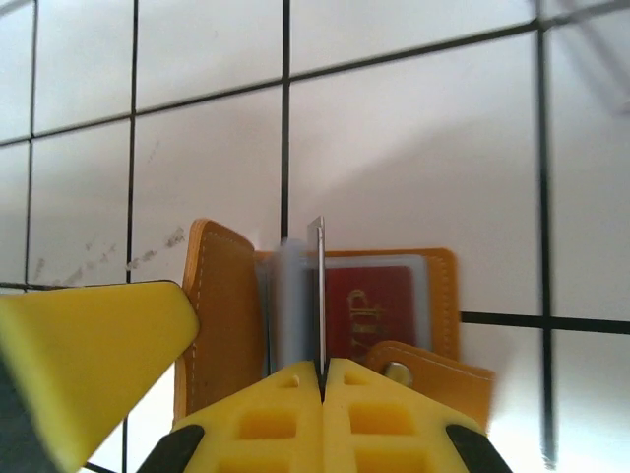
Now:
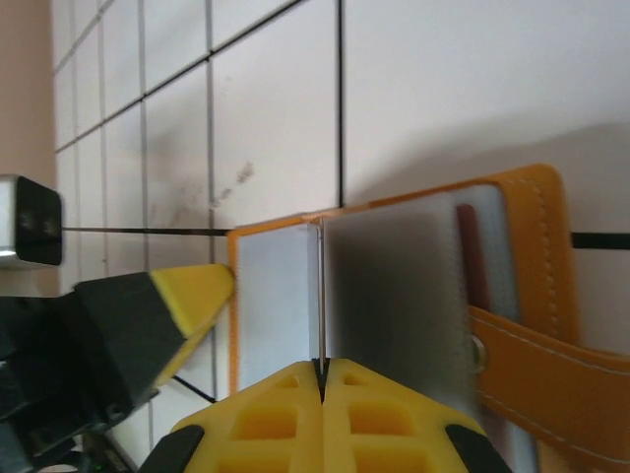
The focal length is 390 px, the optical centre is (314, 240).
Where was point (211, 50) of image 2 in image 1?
[134, 111]
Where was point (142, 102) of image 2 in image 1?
[30, 144]
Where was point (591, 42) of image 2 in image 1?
[478, 183]
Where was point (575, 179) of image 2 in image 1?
[472, 273]
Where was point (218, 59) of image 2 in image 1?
[142, 123]
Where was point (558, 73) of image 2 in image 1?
[459, 198]
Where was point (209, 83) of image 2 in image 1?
[130, 142]
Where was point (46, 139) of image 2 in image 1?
out of view
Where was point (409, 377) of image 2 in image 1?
hidden
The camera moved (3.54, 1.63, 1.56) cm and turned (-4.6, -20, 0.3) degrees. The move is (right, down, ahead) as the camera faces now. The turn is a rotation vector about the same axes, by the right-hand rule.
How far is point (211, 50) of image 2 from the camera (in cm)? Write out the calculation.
Same point in image 1: (134, 111)
Lens distortion: small
With the camera's turn undone = (134, 111) rotated by (4.6, 20, -0.3) degrees = (278, 89)
Shift in x = 278 - 211 = 67 px
Pixels from centre = 278 - 314 = -36 px
Depth = (focal length * move right - pixels from centre * move ahead) / shift = (390 * 3.54 - (-36) * 1.56) / 67 = (1380.6 - (-56.16)) / 67 = 1436.76 / 67 = 21.4 cm
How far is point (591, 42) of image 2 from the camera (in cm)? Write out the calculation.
Same point in image 1: (478, 183)
Lens distortion: small
With the camera's turn undone = (478, 183) rotated by (4.6, 20, -0.3) degrees = (680, 129)
Shift in x = 680 - 591 = 89 px
Pixels from centre = 680 - 314 = 366 px
Depth = (focal length * move right - pixels from centre * move ahead) / shift = (390 * 3.54 - 366 * 1.56) / 89 = (1380.6 - 570.96) / 89 = 809.64 / 89 = 9.1 cm
